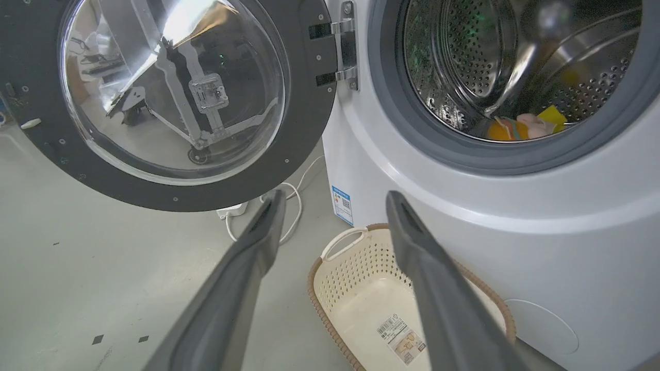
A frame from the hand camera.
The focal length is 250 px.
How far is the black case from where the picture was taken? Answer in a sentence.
I'd need a view that shows the black case, and this one doesn't.
Which has the lower depth value, pixel x=109, y=68 or the hinge? Tell me briefly.
It's pixel x=109, y=68.
